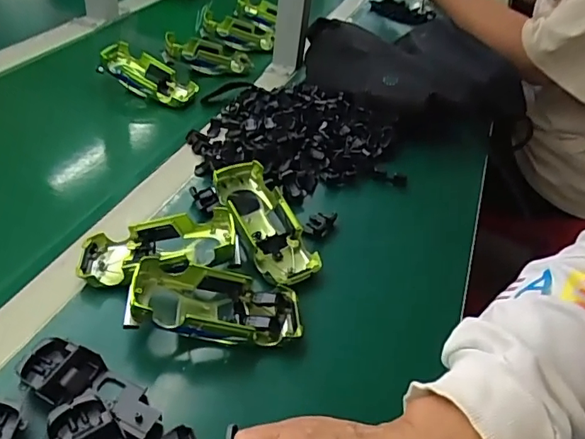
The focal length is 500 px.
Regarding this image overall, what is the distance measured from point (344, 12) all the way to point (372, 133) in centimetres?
70.2

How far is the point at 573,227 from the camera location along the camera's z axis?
1.14 metres

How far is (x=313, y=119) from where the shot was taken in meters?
0.61

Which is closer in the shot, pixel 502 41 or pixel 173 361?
pixel 173 361

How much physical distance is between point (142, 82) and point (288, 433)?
1.821 feet

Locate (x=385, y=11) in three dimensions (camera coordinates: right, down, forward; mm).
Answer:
(208, -467, 1150)

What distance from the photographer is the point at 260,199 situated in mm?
502

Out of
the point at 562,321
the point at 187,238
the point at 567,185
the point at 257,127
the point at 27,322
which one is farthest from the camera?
the point at 567,185

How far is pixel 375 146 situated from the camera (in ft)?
2.03

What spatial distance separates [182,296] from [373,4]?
90.2 centimetres

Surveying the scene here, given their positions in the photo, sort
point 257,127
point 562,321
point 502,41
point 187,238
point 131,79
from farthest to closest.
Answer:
point 502,41, point 131,79, point 257,127, point 187,238, point 562,321

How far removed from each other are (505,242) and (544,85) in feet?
1.14

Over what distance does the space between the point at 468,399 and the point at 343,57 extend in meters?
0.56

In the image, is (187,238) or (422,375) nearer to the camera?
(187,238)

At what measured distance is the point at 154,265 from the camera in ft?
1.27

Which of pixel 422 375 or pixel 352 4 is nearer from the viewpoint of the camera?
pixel 422 375

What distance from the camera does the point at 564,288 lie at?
31.7cm

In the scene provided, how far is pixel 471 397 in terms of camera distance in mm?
278

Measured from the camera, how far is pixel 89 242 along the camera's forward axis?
1.438 feet

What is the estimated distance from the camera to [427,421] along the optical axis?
278 millimetres

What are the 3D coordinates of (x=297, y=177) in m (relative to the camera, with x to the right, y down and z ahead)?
(0.005, -0.044, 0.533)

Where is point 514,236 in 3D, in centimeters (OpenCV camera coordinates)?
(49.3, 3.8, 114.9)

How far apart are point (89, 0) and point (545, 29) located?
2.560 feet
